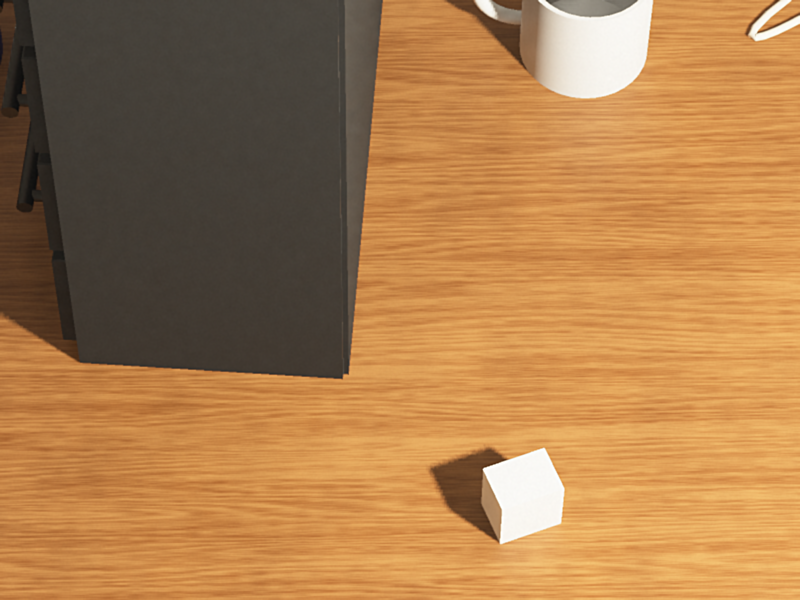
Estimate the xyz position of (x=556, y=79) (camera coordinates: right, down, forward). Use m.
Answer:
(0.106, -0.149, 2.168)

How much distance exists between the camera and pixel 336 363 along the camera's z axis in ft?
6.679

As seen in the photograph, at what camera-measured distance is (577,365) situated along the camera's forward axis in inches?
81.03

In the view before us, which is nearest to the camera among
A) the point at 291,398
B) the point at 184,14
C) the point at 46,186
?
the point at 184,14

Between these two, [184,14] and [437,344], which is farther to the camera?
[437,344]

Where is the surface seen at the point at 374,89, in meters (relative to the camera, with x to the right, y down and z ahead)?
(-0.017, -0.143, 2.173)

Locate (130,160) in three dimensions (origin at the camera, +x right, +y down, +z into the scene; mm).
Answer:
(-157, -81, 1867)

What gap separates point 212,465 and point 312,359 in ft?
0.305

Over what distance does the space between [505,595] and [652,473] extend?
5.04 inches

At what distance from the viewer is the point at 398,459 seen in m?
2.018

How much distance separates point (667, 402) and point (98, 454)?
36.3 cm

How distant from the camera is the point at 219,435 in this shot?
2.027 meters

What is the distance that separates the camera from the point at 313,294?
1.971m

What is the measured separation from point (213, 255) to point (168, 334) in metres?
0.097

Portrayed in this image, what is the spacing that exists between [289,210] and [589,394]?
0.264 m

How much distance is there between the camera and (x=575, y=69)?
2152mm

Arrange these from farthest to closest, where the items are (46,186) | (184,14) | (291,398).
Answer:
(291,398), (46,186), (184,14)

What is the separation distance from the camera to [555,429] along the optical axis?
6.665 ft

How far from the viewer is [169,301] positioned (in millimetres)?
1989

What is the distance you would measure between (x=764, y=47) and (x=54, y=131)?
22.73 inches

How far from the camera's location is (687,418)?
6.682ft

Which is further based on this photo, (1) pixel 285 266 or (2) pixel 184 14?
(1) pixel 285 266
